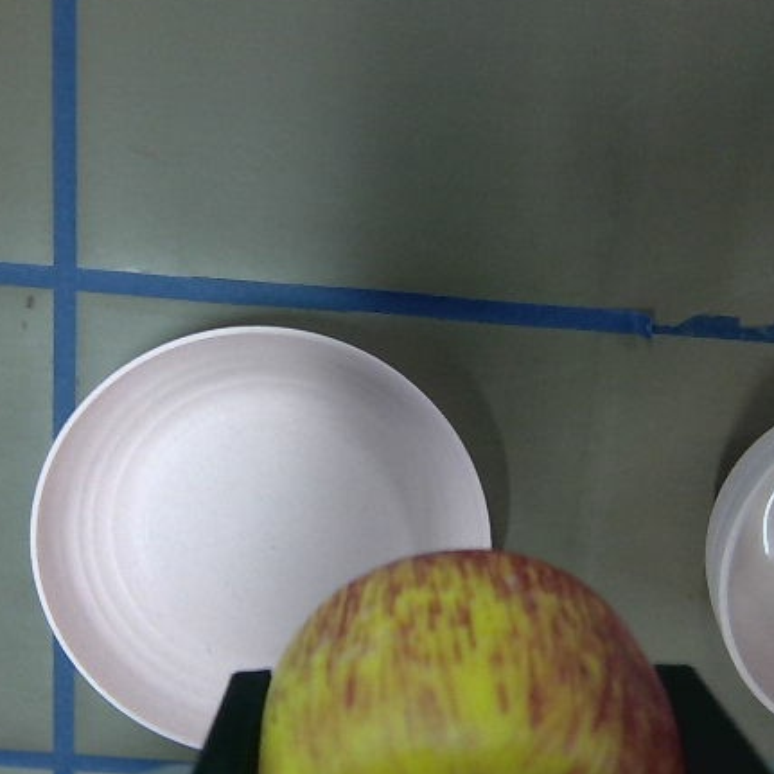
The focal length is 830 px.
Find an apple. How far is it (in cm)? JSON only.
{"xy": [464, 692], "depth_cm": 11.7}
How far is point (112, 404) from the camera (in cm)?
35.7
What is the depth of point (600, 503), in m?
0.386
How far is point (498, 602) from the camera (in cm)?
13.1
